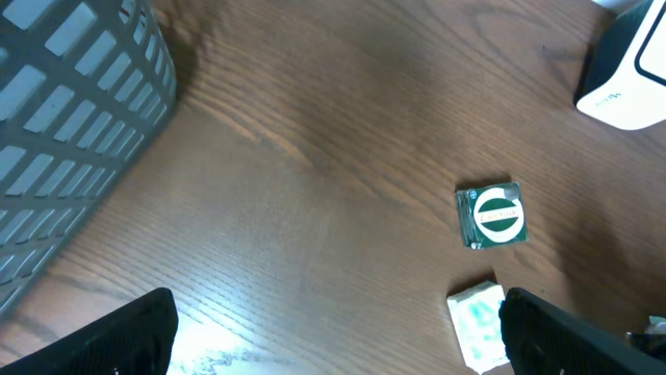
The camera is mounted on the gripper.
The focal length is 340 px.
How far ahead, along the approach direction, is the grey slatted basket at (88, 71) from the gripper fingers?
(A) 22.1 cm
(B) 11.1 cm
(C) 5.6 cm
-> (B)
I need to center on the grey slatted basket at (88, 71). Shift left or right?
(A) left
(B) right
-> (A)
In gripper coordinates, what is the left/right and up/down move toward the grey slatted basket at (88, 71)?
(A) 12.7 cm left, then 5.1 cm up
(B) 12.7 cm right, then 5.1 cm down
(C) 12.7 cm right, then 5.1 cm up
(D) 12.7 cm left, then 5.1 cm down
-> (A)
